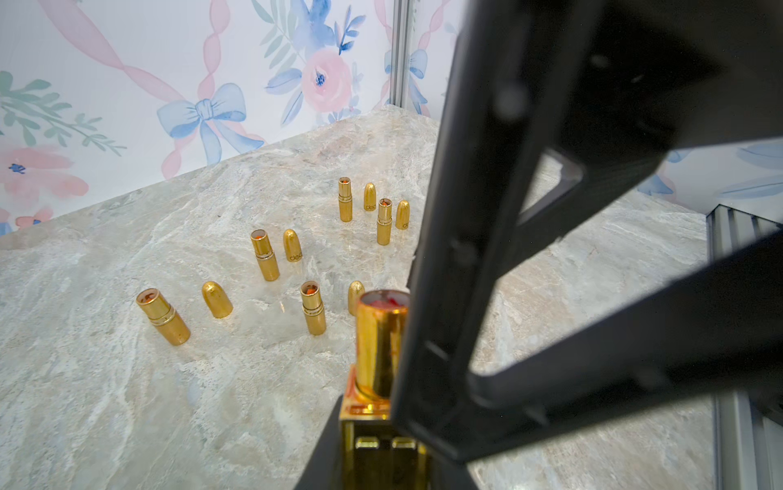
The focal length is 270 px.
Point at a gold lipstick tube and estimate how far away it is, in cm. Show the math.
Pixel: (343, 196)
Edge pixels: (345, 177), (345, 221)
Apparent size = 221 - 177 = 44 px
Real size ≈ 6.2 cm
Distance = focal length · real size / apparent size = 270 · 6.2 / 44 = 38.0 cm
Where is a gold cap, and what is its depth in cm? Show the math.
Pixel: (213, 293)
Edge pixels: (206, 282), (226, 316)
Apparent size = √((226 - 206)² + (316 - 282)²) = 39 px
Real size ≈ 4.0 cm
Distance = focal length · real size / apparent size = 270 · 4.0 / 39 = 27.7 cm
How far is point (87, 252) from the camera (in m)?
0.338
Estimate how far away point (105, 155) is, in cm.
40.7
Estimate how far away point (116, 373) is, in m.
0.242
